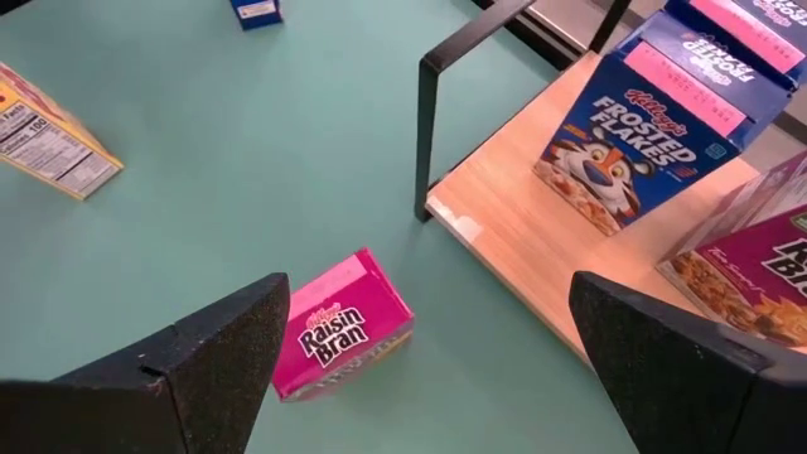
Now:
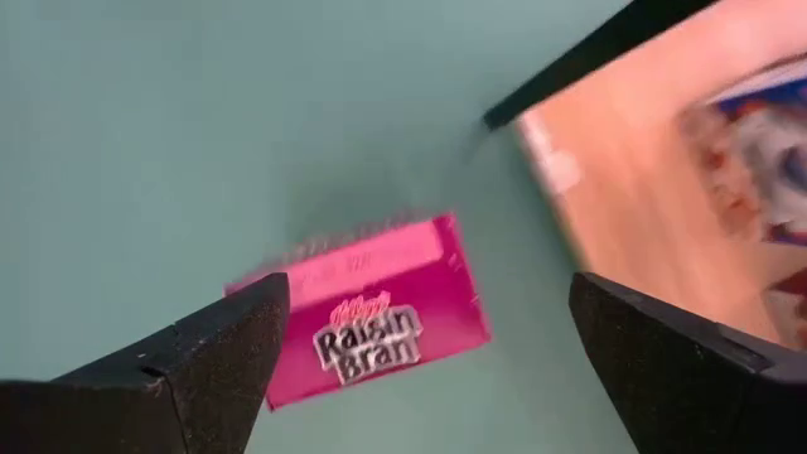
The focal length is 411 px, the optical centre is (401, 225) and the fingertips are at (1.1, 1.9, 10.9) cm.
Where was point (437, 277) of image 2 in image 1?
[366, 285]
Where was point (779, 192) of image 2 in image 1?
[597, 188]
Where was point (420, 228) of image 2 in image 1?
[351, 259]
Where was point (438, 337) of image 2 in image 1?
[376, 322]
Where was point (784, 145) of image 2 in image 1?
[581, 160]
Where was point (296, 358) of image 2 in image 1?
[288, 355]
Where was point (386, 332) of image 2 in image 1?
[343, 325]
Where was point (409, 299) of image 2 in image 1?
[352, 303]
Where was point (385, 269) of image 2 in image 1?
[334, 288]
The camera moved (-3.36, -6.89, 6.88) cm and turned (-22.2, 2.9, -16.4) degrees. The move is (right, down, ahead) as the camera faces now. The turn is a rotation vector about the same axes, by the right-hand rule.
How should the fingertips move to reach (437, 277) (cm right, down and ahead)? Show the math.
Same point in image 1: (366, 285)
Lens distortion: small
Corrected for the turn = (366, 285) rotated by (22.2, -2.9, 16.4) degrees = (351, 109)
Shift in y = 109 - 277 = -168 px
Pixels from centre = 109 - 225 = -116 px
Depth = (focal length * move down - pixels from centre * move ahead) / shift = (411 * (-6.89) - (-116) * 6.88) / (-168) = (-2831.79 - (-798.08)) / (-168) = -2033.71 / (-168) = 12.1 cm
Right of the camera = (x - centre x) * depth / focal length = (437 - 401) * 12.1 / 411 = 1.1 cm
Down from the camera = (y - centre y) * depth / focal length = (277 - 225) * 12.1 / 411 = 1.5 cm
Offset = (right, down, depth) - fingertips = (1.1, 1.5, 12.1) - (1.1, 1.9, 10.9) = (0.0, -0.4, 1.2) cm
Is that point where the fingertips would close? maybe
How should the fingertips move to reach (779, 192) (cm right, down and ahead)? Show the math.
Same point in image 1: (597, 188)
Lens distortion: small
Corrected for the turn = (597, 188) rotated by (22.2, -2.9, 16.4) degrees = (614, 80)
Shift in x = 614 - 779 = -165 px
Pixels from centre = 614 - 401 = 213 px
Depth = (focal length * move right - pixels from centre * move ahead) / shift = (411 * (-3.36) - 213 * 6.88) / (-165) = (-1380.96 - 1465.44) / (-165) = -2846.4 / (-165) = 17.3 cm
Right of the camera ~ 16.2 cm
Down from the camera ~ -1.4 cm
Offset = (right, down, depth) - fingertips = (16.2, -1.4, 17.3) - (1.1, 1.9, 10.9) = (15.1, -3.3, 6.4) cm
Is that point where the fingertips would close? no
